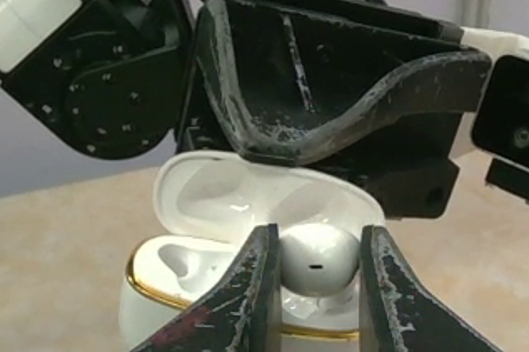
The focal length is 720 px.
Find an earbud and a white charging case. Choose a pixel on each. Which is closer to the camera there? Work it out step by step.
Earbud: pixel (317, 247), depth: about 14.1 cm
White charging case: pixel (224, 194), depth: about 16.6 cm
Depths: 14.1 < 16.6
Closer to the camera: earbud
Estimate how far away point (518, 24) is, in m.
0.894
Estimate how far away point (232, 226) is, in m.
0.164
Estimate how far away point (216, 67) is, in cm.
19.8
